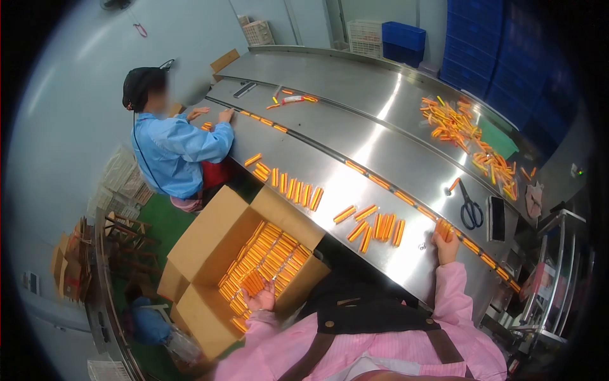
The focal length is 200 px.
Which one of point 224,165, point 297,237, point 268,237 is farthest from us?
point 224,165

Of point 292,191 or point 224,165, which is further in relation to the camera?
point 224,165

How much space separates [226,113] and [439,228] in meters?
1.10

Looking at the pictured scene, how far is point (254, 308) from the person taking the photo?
54.1 cm

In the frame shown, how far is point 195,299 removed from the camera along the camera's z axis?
24.34 inches

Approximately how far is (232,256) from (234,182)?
0.44 meters

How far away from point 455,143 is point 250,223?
3.057 ft

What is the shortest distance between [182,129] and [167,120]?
8.0 cm

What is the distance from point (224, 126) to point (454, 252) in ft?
3.50

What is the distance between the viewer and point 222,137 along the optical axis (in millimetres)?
749

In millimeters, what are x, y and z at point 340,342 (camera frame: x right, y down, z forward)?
(56, 216, 237)

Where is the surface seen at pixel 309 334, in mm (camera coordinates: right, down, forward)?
(10, 218, 267)

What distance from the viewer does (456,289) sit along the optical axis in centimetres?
34.4

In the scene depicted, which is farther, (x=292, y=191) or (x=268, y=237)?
(x=268, y=237)

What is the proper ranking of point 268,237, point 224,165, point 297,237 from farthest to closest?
1. point 224,165
2. point 268,237
3. point 297,237

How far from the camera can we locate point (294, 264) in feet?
2.51

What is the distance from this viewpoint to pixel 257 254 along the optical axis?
83.6 cm

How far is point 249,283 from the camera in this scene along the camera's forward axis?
54.9 centimetres

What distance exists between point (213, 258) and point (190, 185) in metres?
0.36

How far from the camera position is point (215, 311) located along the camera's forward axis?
2.007 feet

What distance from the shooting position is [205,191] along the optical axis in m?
0.98

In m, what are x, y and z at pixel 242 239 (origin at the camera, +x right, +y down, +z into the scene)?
(-0.276, 0.171, 0.840)
